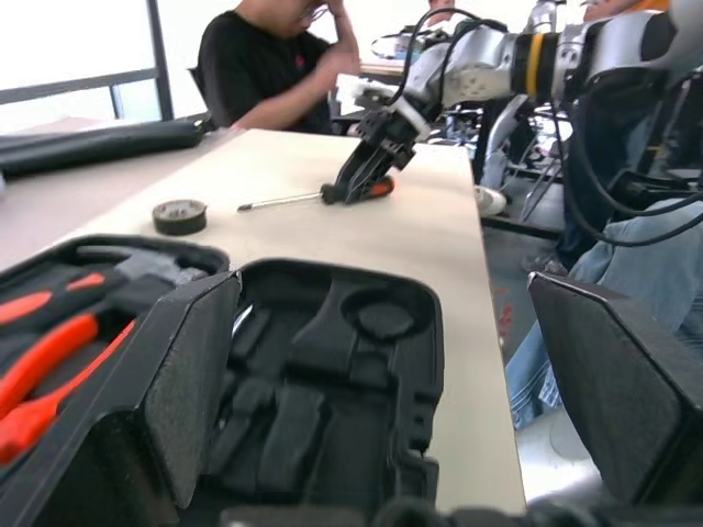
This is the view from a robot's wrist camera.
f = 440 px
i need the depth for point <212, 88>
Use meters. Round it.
I'd say 1.06 m.

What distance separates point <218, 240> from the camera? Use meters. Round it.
It's about 0.40 m away.

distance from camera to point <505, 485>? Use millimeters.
That's 196 mm.

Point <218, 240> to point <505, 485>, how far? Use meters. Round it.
I'd say 0.31 m.

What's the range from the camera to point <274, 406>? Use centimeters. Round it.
I'd say 21 cm.

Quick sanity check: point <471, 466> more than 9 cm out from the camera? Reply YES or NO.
YES

